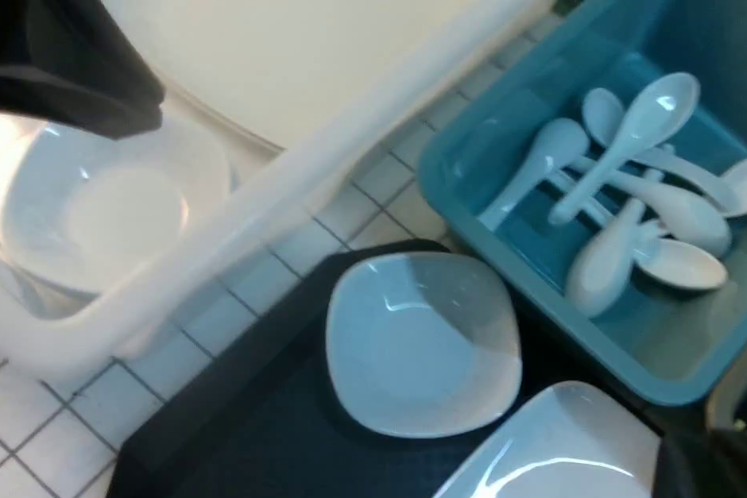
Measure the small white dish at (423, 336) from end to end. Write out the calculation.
True size ≈ 12.7 cm
Endpoints: (327, 354), (518, 335)
Apparent size = √((518 - 327)² + (354 - 335)²) = 192 px
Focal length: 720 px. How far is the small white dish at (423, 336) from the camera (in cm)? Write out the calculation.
Depth = focal length · true size / apparent size = 720 · 12.7 / 192 = 47.6 cm
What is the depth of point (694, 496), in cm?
9.2
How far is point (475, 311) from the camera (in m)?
0.50
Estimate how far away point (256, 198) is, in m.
0.36
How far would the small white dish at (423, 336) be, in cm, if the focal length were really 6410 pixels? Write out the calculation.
Depth = focal length · true size / apparent size = 6410 · 12.7 / 192 = 424.0 cm
